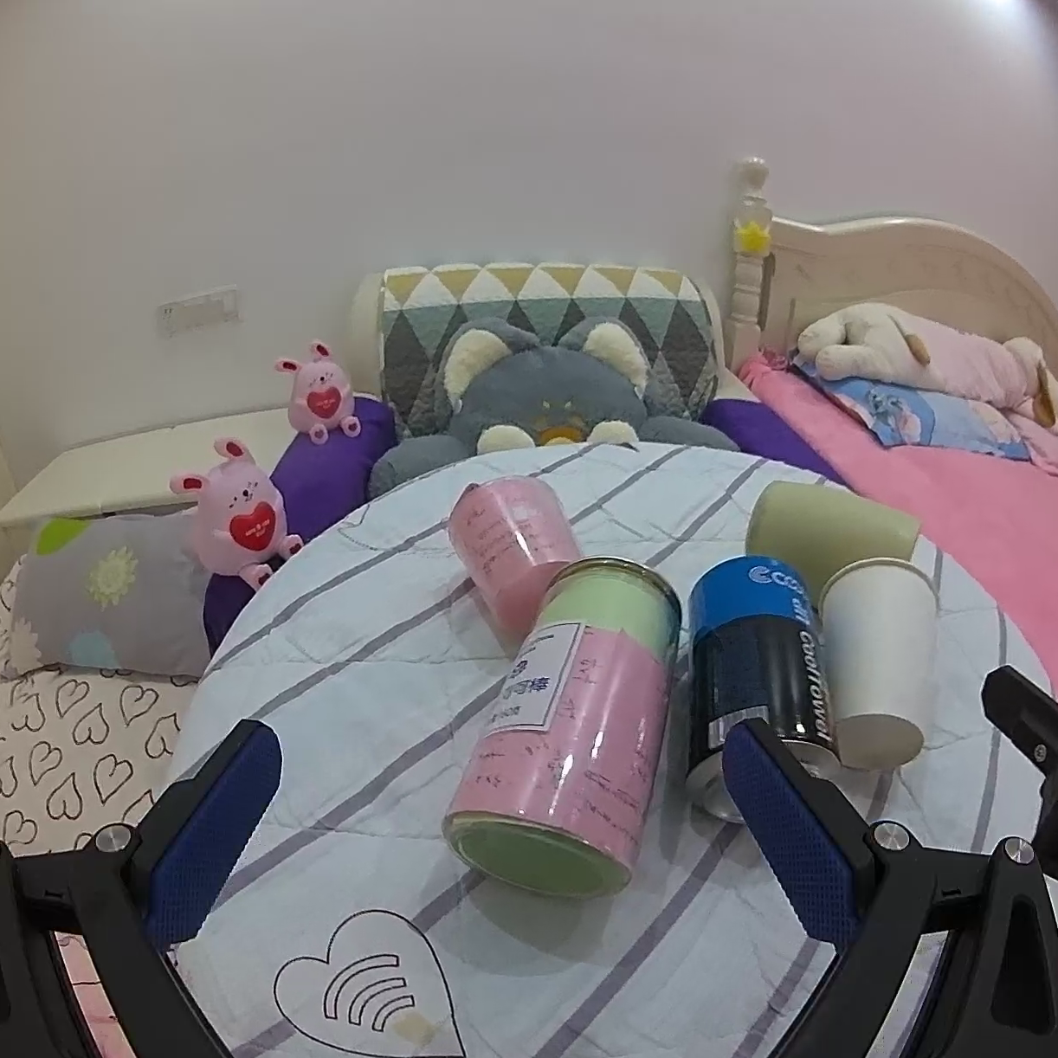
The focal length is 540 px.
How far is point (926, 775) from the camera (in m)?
0.189
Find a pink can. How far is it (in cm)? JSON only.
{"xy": [551, 803], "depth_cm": 14.4}
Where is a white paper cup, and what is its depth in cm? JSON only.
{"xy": [878, 607], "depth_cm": 20.8}
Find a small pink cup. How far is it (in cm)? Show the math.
Position in the image: (507, 529)
Edges: (471, 576), (567, 520)
Size in the image = √((567 − 471)² + (576 − 520)²) = 111 px
Physical size ≈ 5.8 cm
Depth = focal length × physical size ÷ size in the image = 540 × 5.8 ÷ 111 = 28.2 cm
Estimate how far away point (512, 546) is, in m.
0.264
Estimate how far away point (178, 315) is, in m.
1.040
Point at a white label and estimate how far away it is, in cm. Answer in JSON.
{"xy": [526, 701], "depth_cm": 17.8}
